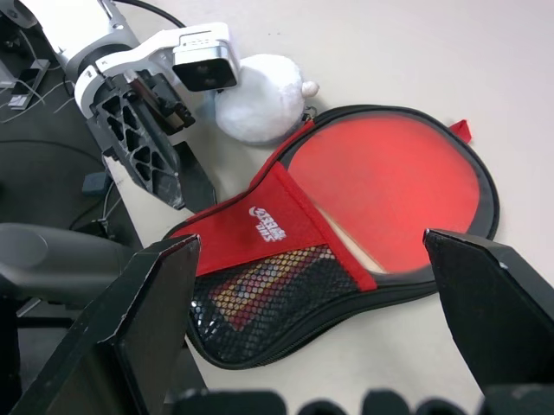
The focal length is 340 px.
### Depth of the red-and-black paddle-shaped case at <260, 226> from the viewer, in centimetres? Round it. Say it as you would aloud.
twenty-five centimetres

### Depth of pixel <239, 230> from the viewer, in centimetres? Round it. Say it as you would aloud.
twenty-five centimetres

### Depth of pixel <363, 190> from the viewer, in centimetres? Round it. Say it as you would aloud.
twenty-eight centimetres

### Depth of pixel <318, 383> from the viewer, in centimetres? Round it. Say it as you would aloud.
twenty-one centimetres

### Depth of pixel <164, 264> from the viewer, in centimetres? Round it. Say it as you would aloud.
eight centimetres

